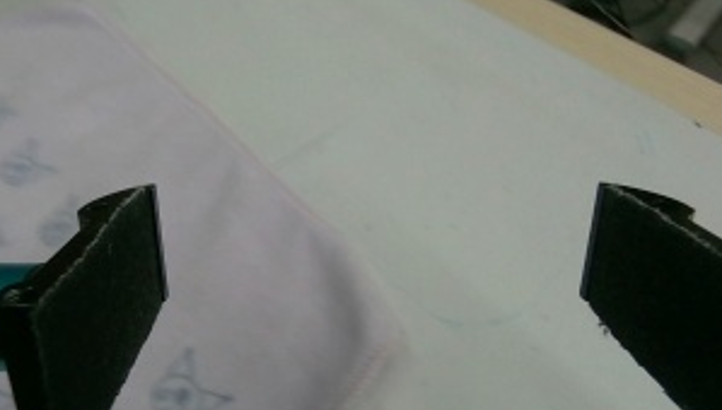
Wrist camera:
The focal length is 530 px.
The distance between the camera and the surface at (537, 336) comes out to 22.8 cm.
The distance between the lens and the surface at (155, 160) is 26.6 cm.
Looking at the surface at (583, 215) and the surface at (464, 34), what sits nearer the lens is the surface at (583, 215).
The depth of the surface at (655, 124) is 31.1 cm.
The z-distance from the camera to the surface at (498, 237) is 25.7 cm.
